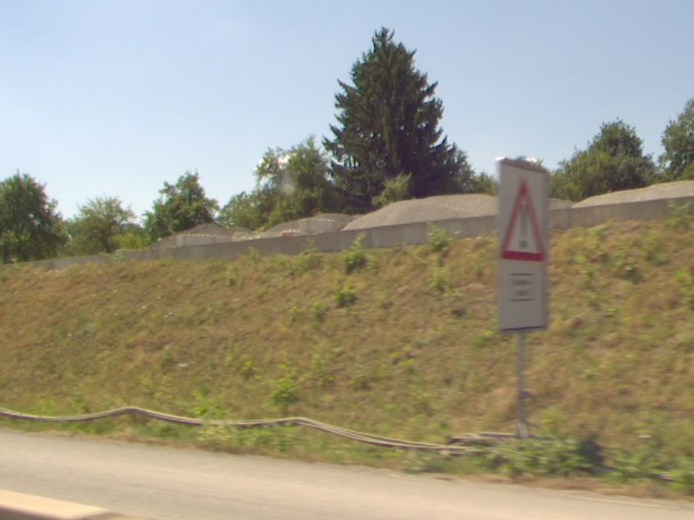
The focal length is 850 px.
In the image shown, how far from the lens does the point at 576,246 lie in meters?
16.5

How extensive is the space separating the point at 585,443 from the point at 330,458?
3.21 metres

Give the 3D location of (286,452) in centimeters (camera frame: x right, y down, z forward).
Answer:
(-77, 244, 1130)

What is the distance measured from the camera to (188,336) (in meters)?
19.9

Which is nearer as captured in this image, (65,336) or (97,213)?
(65,336)

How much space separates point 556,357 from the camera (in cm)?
1344

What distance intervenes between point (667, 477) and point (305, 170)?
70.4 meters

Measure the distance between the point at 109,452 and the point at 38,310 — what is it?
50.9ft

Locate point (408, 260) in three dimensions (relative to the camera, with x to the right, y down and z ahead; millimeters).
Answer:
(1406, 13, 18941)

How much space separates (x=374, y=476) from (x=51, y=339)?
52.1 ft

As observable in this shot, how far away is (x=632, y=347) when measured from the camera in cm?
1289

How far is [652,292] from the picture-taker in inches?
558

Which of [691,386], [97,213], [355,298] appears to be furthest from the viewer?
[97,213]

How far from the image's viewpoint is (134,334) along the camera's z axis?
21241 millimetres

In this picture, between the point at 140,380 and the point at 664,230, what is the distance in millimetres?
11188

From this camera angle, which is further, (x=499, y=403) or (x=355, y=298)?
(x=355, y=298)

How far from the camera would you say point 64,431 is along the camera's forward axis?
14.1m

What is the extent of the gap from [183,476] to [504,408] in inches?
207

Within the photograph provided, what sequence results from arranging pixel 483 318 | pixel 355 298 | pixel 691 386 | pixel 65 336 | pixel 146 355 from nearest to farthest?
pixel 691 386
pixel 483 318
pixel 355 298
pixel 146 355
pixel 65 336

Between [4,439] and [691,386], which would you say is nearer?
[691,386]

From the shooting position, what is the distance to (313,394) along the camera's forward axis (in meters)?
15.3

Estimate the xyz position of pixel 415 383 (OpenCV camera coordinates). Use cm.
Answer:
(117, 202, 1434)

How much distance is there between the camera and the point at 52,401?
1817 centimetres
